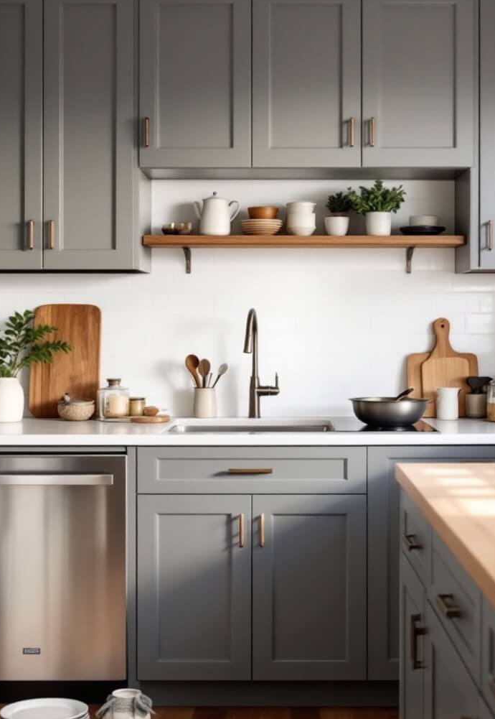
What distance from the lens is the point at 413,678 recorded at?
8.53 ft

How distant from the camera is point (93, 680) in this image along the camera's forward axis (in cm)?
370

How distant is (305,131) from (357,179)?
0.42m

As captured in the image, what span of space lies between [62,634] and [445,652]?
1889 millimetres

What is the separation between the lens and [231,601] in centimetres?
370

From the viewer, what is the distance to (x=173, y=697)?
12.3 ft

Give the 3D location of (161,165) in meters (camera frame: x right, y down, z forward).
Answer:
(-0.32, -0.73, 3.93)

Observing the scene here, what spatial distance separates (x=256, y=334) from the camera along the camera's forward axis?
13.7 ft

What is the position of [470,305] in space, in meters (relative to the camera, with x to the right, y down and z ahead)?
(0.91, -0.22, 4.27)

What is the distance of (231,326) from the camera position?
14.1 feet

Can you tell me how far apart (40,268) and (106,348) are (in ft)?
1.58

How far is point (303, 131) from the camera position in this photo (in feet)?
12.9

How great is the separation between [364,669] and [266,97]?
2.10 metres

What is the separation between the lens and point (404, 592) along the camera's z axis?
2824 millimetres

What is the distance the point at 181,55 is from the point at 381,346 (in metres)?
1.40

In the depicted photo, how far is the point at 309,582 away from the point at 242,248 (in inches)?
54.6

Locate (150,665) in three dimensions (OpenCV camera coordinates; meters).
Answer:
(-0.34, 1.07, 3.70)

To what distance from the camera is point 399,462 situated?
362cm
